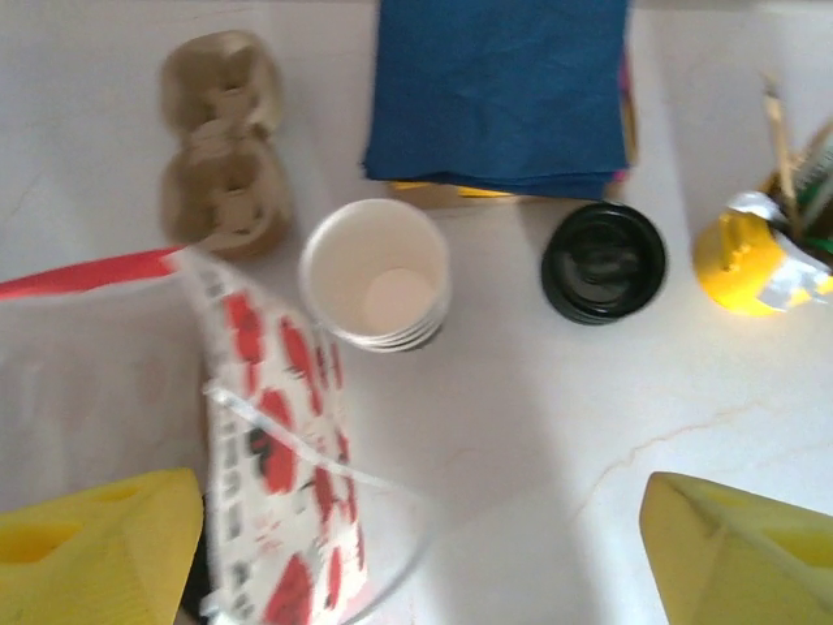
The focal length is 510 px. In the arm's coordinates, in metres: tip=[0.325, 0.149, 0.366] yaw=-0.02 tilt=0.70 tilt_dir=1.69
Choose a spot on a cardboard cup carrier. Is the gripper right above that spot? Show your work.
Cardboard cup carrier: at (223, 145)
Where the gripper would land: (466, 445)
Gap right in the picture: about -0.205 m
Gap up in the picture: about 0.253 m
Picture right, in the arm's axes = (cos(yaw), sin(yaw)) = (cos(-0.02), sin(-0.02)) = (1.000, -0.020)
Picture up, in the arm's axes = (-sin(yaw), cos(yaw)) = (0.020, 1.000)
Move = gap right * picture right + gap up * picture up = -0.205 * (1.000, -0.020) + 0.253 * (0.020, 1.000) = (-0.200, 0.257) m
Goal = tip + move = (0.325, 0.149) + (-0.200, 0.257) = (0.125, 0.406) m
Distance to move = sqrt((-0.200)^2 + 0.257^2) = 0.326 m
Lined up (within 0.02 m)? 0.326 >= 0.02, so no
